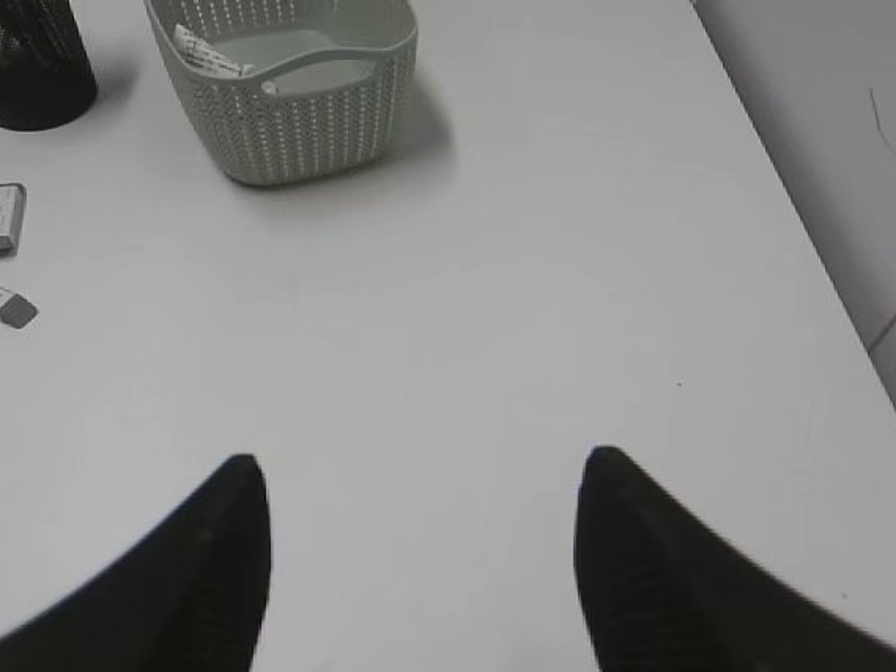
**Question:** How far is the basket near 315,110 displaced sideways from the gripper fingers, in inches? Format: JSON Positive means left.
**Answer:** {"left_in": 2}

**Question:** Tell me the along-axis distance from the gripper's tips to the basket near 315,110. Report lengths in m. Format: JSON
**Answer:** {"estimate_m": 0.37}

